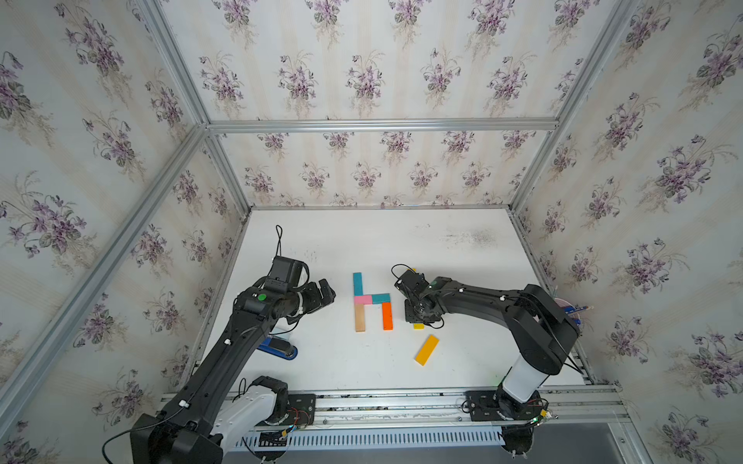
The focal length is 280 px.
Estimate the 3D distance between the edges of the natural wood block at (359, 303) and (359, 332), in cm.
9.1
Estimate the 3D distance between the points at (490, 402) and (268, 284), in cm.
65.3
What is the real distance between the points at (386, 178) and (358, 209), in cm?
19.0
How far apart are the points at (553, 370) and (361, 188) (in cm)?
91.6
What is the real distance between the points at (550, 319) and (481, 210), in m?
0.810
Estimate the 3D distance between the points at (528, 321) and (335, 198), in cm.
92.5
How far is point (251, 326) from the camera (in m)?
0.488
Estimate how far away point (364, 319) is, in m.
0.914
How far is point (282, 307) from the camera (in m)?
0.552
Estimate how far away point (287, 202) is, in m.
1.243
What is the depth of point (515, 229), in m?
1.174
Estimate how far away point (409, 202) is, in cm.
125.8
